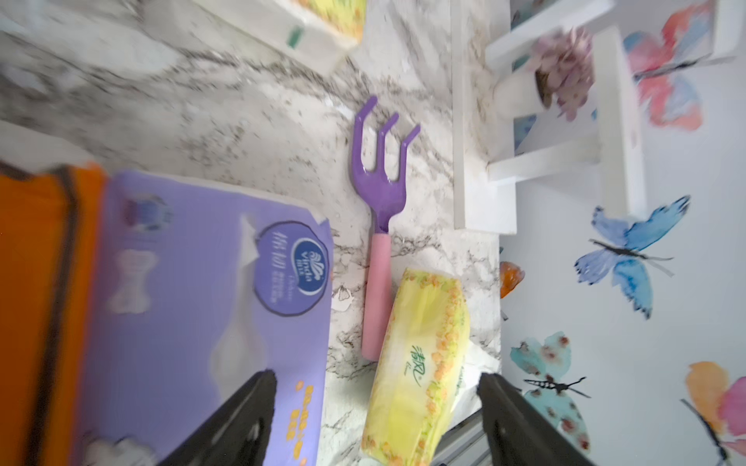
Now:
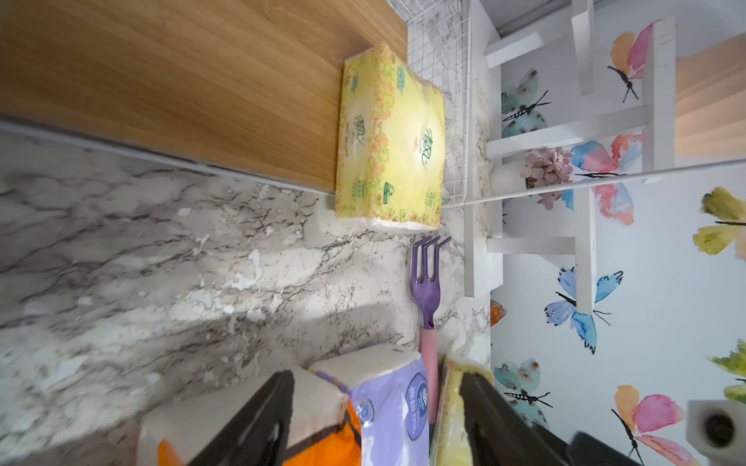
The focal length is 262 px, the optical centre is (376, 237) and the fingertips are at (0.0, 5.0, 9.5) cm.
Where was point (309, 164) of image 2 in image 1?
out of view
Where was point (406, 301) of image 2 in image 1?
[346, 192]
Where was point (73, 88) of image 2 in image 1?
out of view
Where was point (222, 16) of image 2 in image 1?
out of view
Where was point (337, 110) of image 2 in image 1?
out of view
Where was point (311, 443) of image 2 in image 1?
out of view
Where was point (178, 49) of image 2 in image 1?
out of view
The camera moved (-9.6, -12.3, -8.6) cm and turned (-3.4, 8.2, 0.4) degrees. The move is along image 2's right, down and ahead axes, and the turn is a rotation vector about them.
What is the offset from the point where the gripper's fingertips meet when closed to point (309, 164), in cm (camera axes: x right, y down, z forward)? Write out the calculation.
Same point in image 1: out of view, so can't triangulate
Depth by eye ≈ 19.4 cm
Right of the camera ≈ -5.0 cm
Down from the camera ≈ -5.1 cm
From the fingertips = (right, down, depth) − fingertips = (-5.0, -5.1, 19.4) − (0.0, 5.0, 9.5) = (-5.0, -10.1, 9.9) cm
Between the fingers? no
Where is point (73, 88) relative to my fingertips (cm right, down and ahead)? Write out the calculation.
Same point in image 1: out of view, so can't triangulate
Depth by eye ≈ 10.9 cm
Right of the camera ≈ -12.6 cm
Down from the camera ≈ -5.8 cm
From the fingertips = (right, down, depth) − fingertips = (-12.6, -5.8, 10.9) − (0.0, 5.0, 9.5) = (-12.6, -10.8, 1.4) cm
Between the fingers? no
